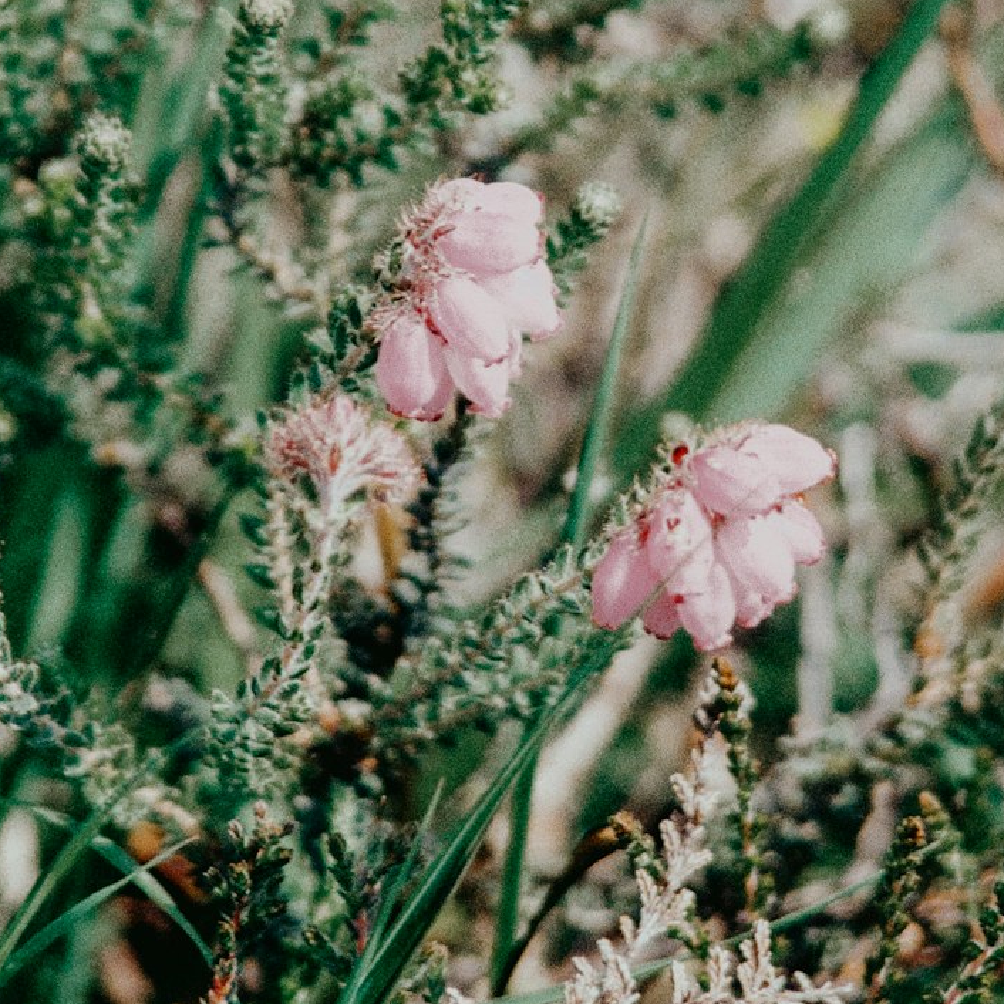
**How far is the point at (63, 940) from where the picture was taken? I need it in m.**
0.21 metres

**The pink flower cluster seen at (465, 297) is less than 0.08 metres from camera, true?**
no

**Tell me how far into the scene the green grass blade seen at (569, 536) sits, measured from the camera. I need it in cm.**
19 centimetres

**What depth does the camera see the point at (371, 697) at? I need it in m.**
0.20 metres

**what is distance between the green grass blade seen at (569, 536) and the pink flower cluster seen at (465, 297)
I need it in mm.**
29 millimetres

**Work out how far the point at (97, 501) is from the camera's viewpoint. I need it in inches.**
9 inches

